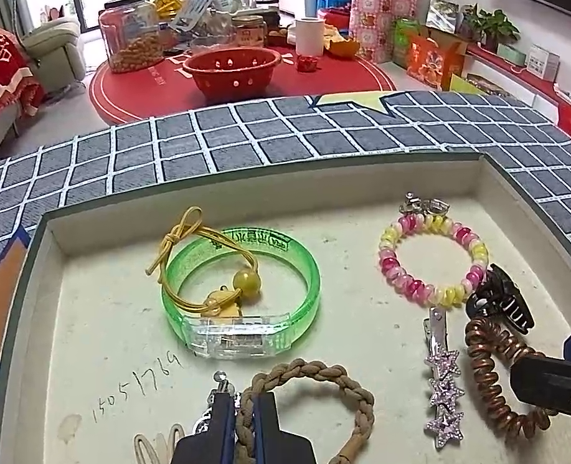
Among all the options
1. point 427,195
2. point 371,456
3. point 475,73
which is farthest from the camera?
point 475,73

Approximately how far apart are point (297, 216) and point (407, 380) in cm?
11.7

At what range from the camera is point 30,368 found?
0.137 meters

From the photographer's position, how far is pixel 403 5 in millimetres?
2132

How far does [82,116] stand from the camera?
1.807m

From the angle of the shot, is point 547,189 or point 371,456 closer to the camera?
point 371,456

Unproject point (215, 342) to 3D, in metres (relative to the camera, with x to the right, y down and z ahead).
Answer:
(-0.029, 0.046, 0.154)

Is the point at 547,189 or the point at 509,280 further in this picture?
the point at 547,189

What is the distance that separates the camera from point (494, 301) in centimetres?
16.8

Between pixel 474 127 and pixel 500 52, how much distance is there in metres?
2.027

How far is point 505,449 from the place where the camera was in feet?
0.408

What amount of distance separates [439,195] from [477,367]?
5.26 inches

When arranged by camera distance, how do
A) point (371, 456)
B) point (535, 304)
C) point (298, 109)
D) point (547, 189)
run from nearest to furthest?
point (371, 456) < point (535, 304) < point (547, 189) < point (298, 109)

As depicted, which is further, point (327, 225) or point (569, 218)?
point (569, 218)

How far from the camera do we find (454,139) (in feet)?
1.093

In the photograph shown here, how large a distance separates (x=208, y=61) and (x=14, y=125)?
1.547m

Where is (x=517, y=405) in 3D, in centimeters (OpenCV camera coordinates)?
(10.9, 7.2, 13.9)

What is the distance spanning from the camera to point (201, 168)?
28.1 cm

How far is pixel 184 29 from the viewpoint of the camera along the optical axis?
99.5 centimetres

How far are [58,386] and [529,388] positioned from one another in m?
0.204

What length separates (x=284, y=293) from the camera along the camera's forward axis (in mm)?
186

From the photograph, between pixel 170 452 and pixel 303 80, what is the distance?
0.769 m

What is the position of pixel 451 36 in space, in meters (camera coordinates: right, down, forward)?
(0.999, -1.209, 1.945)
